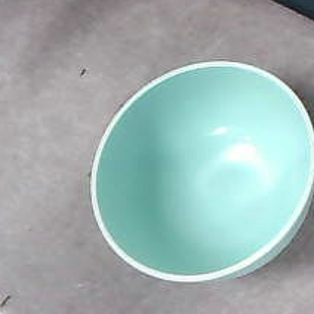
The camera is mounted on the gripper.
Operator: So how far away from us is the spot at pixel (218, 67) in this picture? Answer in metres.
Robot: 0.348 metres.
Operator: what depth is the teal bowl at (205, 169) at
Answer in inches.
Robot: 15.2 inches.
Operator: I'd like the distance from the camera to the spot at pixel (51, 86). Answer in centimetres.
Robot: 47.2 centimetres.
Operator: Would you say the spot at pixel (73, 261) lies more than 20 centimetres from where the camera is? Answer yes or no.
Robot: Yes.
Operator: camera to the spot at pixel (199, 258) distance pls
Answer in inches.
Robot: 14.0 inches.
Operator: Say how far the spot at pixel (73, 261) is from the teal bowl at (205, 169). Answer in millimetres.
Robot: 99 millimetres.
